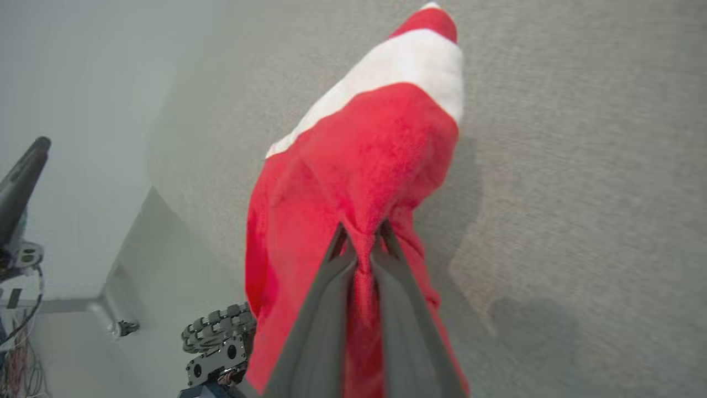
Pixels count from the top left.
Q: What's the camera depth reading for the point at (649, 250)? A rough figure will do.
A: 12 centimeters
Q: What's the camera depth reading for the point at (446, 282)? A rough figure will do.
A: 17 centimeters
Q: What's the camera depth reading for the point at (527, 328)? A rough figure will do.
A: 14 centimeters
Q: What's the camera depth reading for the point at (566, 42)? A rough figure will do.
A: 16 centimeters
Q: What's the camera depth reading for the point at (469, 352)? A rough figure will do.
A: 16 centimeters
